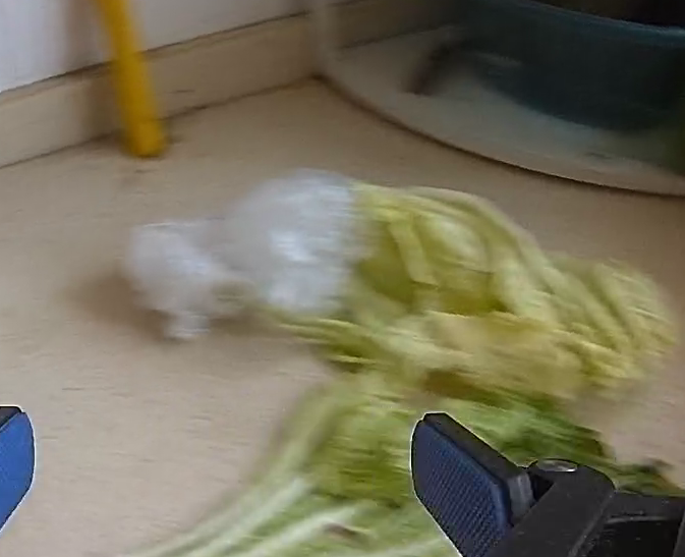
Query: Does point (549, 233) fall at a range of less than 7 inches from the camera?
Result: No
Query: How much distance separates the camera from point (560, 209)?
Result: It's about 14.9 inches away.
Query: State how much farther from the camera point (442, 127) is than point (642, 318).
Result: About 4.9 inches.
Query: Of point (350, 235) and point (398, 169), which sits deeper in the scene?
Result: Point (398, 169) is the farther one.
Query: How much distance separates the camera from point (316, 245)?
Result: It's roughly 11.0 inches from the lens.
